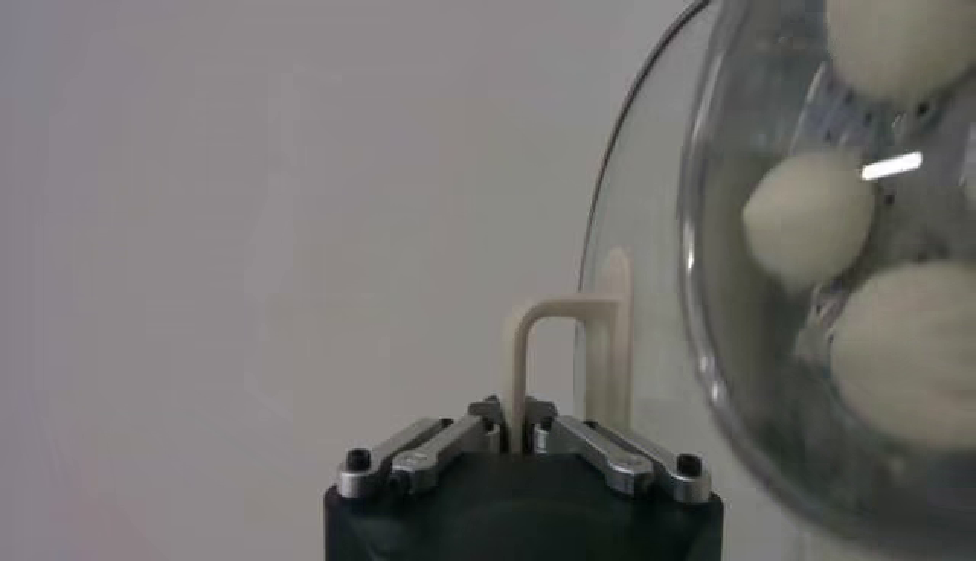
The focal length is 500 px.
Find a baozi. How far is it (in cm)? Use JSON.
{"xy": [807, 214], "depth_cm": 24.4}
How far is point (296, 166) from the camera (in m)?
0.523
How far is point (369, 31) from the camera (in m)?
0.531
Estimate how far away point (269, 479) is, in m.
0.500
